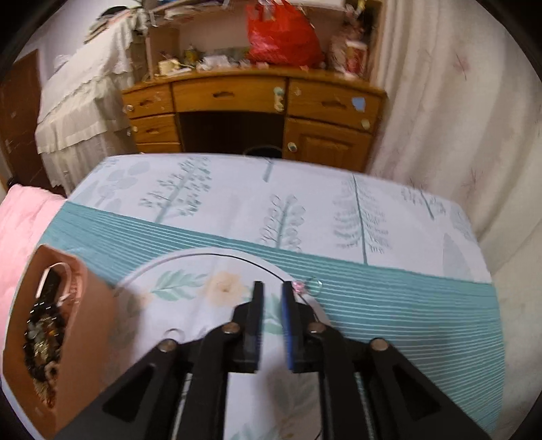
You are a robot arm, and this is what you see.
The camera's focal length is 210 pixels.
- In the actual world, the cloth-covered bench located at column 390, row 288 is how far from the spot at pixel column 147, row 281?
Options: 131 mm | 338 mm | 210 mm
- 210 mm
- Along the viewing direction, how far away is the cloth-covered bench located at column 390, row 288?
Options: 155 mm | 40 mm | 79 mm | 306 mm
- 155 mm
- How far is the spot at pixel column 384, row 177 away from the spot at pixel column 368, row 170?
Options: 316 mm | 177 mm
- 177 mm
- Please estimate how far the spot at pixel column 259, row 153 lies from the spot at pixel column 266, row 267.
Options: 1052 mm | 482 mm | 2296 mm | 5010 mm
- 1052 mm
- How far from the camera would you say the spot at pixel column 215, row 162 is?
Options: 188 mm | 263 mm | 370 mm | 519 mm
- 263 mm
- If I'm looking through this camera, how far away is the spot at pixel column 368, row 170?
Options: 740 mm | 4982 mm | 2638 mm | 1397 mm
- 740 mm
